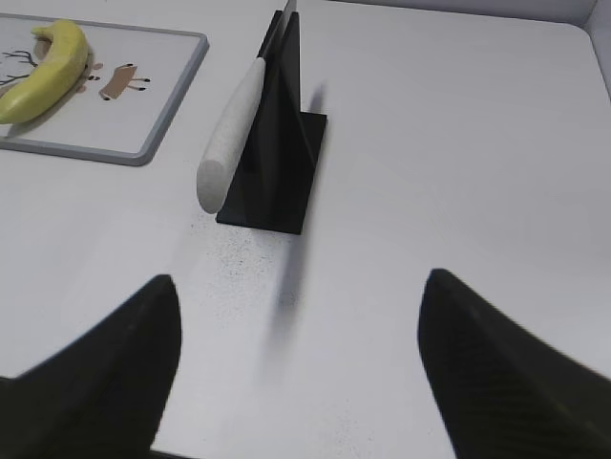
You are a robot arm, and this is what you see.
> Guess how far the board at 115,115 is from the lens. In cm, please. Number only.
50.4
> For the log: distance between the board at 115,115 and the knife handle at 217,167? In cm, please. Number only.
29.0
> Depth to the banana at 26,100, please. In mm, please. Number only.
473
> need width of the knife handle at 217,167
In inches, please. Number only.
0.8
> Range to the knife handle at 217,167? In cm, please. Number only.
27.0
